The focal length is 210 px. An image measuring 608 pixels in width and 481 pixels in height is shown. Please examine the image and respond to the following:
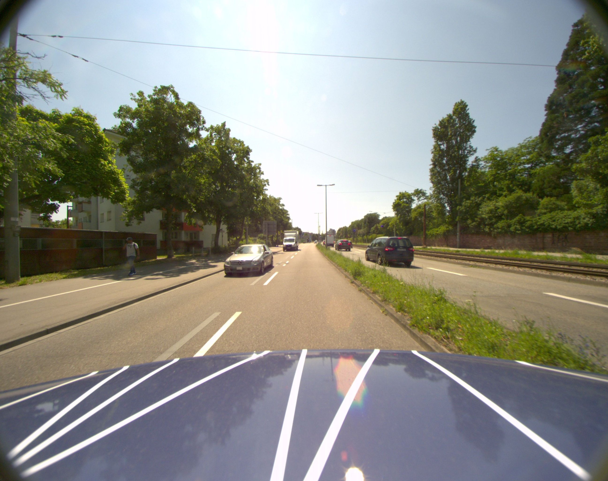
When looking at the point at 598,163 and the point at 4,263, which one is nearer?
the point at 4,263

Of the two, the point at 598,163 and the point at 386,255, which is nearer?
the point at 386,255

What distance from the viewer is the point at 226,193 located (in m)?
22.4

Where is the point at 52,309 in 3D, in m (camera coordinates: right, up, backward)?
(-6.21, -1.64, -5.24)

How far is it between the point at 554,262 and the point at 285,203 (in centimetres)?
5468

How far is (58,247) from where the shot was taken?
43.6 ft

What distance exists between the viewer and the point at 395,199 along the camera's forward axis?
52588 millimetres

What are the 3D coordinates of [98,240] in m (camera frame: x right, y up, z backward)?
(-12.67, 0.16, -13.07)

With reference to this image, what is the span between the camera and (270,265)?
1256cm

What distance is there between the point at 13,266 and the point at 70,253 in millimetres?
4391

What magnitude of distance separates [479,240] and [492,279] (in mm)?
24692

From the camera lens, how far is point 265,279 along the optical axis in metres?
9.32

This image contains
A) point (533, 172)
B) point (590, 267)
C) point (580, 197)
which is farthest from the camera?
point (533, 172)

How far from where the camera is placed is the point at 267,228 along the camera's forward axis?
45301mm

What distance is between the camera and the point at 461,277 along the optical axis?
385 inches

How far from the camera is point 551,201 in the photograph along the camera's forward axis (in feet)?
68.1

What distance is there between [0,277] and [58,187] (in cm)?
821

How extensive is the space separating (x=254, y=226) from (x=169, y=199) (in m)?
40.0

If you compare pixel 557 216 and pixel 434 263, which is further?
pixel 557 216

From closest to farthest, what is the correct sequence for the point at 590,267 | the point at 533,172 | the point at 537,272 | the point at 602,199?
1. the point at 537,272
2. the point at 590,267
3. the point at 602,199
4. the point at 533,172

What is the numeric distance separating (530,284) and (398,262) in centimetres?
485

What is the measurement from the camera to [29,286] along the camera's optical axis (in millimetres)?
7481

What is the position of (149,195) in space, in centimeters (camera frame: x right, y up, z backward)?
(-1263, 385, -1728)
